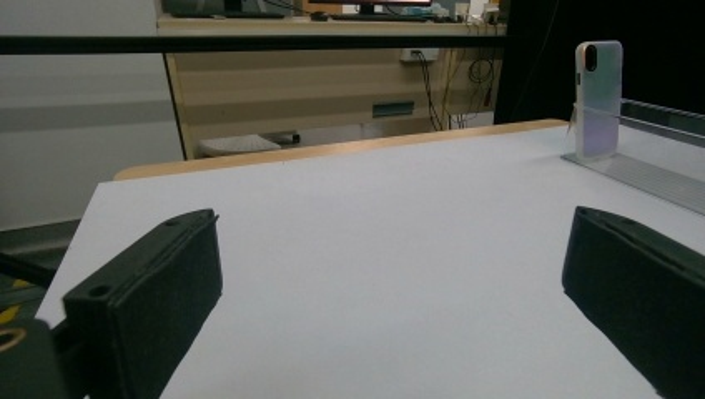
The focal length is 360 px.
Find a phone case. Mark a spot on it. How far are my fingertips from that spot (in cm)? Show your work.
Where the fingertips would meet: pixel (383, 223), depth ≈ 11.4 cm
Phone case: pixel (597, 54), depth ≈ 44.6 cm
Forward = object depth - fingertip depth = 44.6 - 11.4 = 33.2 cm
Right of the fingertips ≈ 29.5 cm
Down from the fingertips ≈ -18.9 cm
Distance = sqrt(forward^2 + right^2 + down^2) = sqrt(33.2^2 + 29.5^2 + (-18.9)^2) = 48.3 cm
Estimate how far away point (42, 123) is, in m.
1.158
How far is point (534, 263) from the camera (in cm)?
28.0
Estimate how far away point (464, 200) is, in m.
0.372
